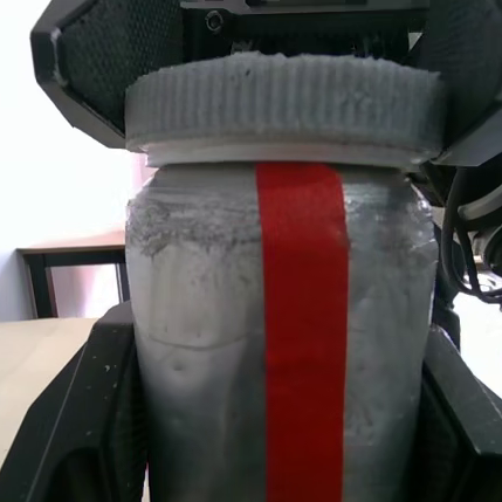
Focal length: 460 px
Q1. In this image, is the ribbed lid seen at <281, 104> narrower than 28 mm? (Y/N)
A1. Y.

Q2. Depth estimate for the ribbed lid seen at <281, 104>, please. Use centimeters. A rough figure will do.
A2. 6 cm.

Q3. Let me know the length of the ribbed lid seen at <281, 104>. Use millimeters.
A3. 46 mm.

